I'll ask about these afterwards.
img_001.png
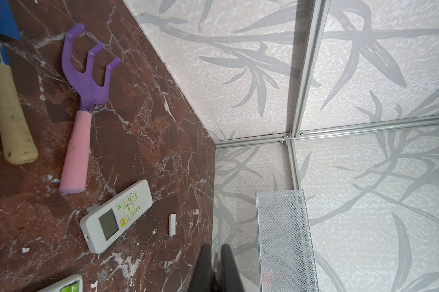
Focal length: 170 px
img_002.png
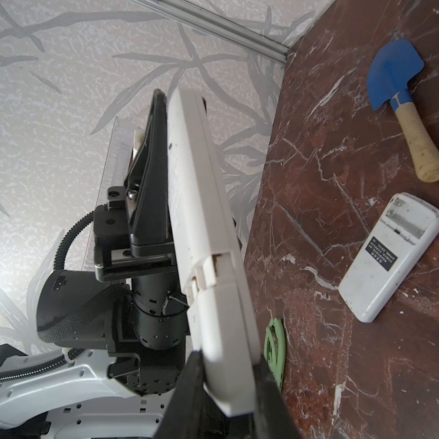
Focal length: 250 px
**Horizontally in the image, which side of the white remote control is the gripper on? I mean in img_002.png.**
left

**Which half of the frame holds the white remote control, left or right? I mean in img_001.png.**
left

